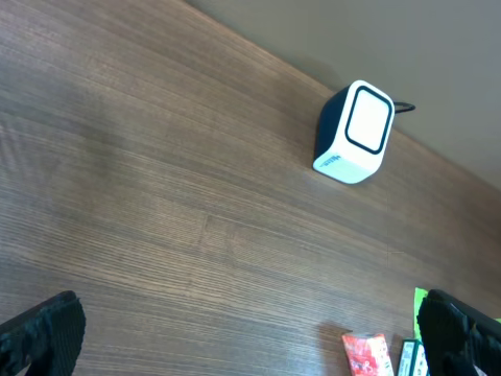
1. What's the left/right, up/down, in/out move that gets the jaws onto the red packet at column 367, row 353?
right 137 millimeters, down 279 millimeters, forward 203 millimeters
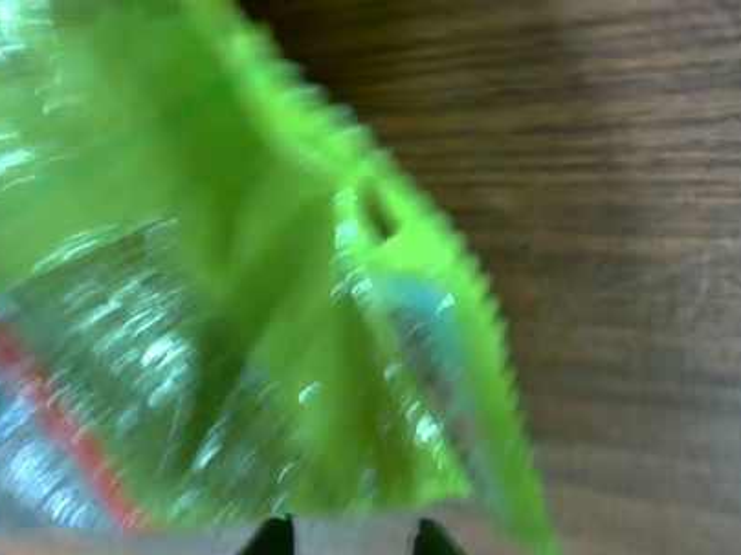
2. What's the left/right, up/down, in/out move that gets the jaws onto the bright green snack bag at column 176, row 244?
left 24 millimeters, up 48 millimeters, forward 7 millimeters
